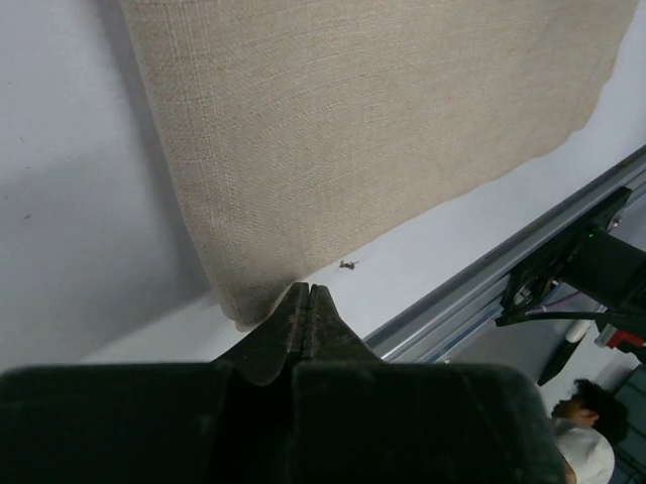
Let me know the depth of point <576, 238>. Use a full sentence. The range from the camera to point <576, 238> is 37.6 centimeters.
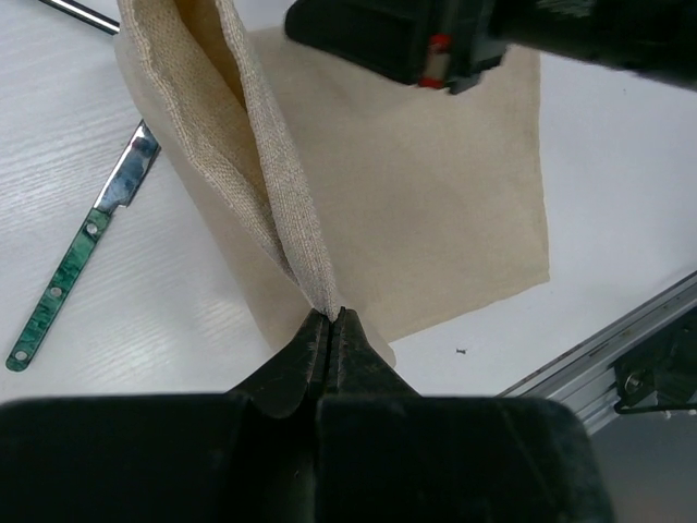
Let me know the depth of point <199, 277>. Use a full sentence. The range from the camera to point <199, 277> is 30.1 centimeters.
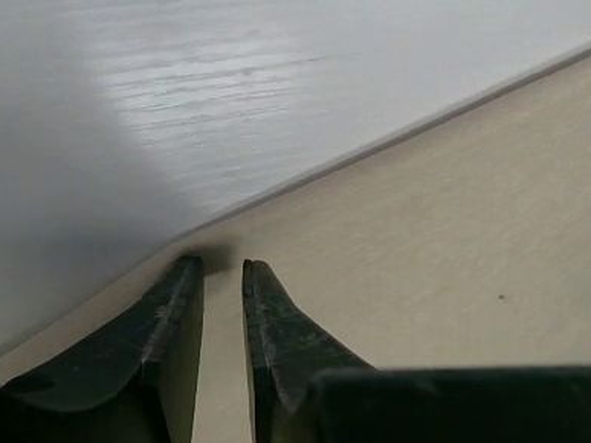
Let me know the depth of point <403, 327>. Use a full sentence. The range from the camera to point <403, 327> is 21.5 centimeters.
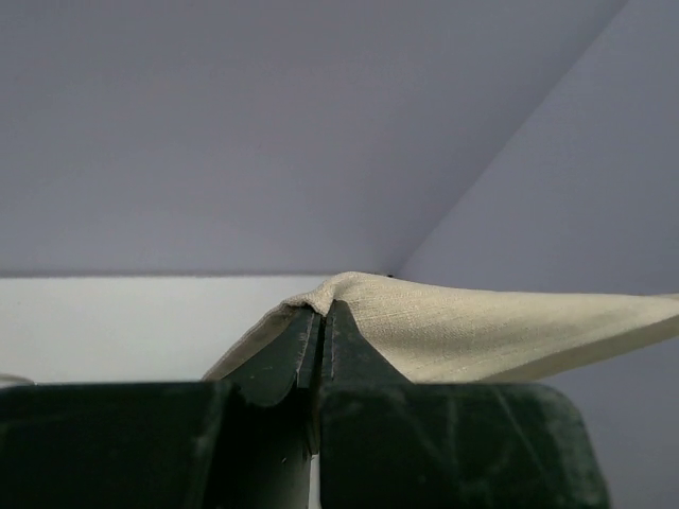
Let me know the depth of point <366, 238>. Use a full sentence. The range from the camera to point <366, 238> is 99.7 centimeters.
